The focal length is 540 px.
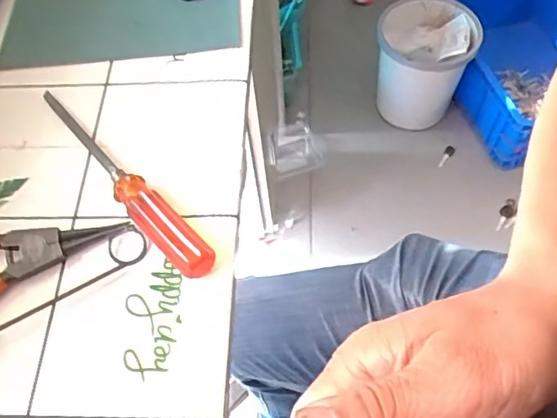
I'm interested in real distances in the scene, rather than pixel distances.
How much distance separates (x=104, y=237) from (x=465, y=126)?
107.3cm

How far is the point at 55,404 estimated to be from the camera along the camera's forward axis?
0.927 feet

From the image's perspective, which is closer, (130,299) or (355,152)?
(130,299)

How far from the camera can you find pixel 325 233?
3.816 ft

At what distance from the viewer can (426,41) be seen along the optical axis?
1138mm

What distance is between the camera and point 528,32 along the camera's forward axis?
134.6 cm

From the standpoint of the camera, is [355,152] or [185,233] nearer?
[185,233]

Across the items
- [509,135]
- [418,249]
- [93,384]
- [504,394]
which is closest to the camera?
[504,394]

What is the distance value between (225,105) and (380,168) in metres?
0.86

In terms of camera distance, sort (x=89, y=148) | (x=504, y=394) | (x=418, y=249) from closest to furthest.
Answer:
1. (x=504, y=394)
2. (x=89, y=148)
3. (x=418, y=249)

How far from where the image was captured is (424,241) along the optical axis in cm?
52.5

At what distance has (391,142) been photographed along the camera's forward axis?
1.25 metres

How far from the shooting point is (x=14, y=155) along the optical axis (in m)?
0.37

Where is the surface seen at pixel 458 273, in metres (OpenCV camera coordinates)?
(0.158, 0.057, 0.475)

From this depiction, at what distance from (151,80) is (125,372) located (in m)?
0.21

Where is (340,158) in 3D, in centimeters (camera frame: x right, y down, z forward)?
(14.0, -11.5, 121.6)

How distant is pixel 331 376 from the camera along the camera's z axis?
0.22 metres

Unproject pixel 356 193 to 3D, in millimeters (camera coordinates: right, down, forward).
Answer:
(174, -34, 1199)

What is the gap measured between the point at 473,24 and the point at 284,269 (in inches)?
24.99

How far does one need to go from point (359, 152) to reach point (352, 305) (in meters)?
0.77

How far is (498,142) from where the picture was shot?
117.9 centimetres

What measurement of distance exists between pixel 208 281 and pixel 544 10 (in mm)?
1361

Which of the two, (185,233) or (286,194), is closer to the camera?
(185,233)
